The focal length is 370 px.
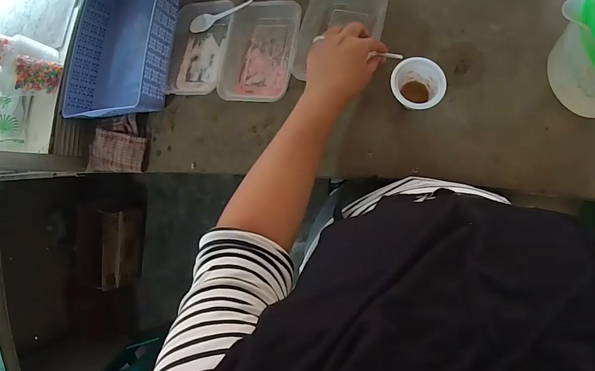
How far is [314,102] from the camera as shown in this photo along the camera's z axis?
42.3 centimetres

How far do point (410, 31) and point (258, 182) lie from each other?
0.346 meters

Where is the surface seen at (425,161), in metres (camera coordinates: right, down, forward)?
(0.188, -0.039, 0.523)

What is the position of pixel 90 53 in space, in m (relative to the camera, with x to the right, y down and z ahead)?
(-0.435, -0.281, 0.636)

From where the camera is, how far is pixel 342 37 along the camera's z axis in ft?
1.464

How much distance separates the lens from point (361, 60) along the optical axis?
0.443 m

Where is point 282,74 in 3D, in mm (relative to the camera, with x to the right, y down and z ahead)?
(-29, -179, 573)

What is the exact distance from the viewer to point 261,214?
15.17 inches

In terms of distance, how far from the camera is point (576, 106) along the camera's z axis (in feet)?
1.348

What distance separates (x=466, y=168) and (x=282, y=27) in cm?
37.4

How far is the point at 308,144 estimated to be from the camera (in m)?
0.414

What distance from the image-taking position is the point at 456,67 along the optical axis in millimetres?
507

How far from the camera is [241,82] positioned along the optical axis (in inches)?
23.37

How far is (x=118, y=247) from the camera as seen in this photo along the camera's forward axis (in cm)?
144.3

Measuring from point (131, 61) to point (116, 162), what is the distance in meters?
0.225

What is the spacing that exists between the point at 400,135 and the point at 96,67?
618mm

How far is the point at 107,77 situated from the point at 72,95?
83 mm

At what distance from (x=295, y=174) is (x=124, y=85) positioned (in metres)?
0.489
